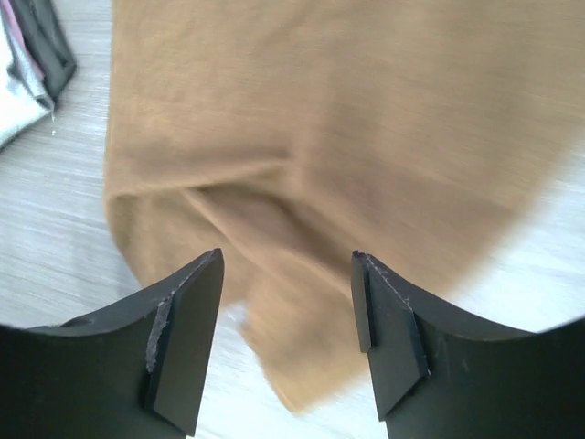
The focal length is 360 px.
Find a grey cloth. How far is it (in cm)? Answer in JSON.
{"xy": [25, 101], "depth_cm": 33.2}
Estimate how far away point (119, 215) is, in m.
0.361
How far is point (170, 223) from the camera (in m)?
0.341
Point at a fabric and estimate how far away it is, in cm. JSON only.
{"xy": [291, 134], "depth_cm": 28.5}
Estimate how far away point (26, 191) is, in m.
0.399
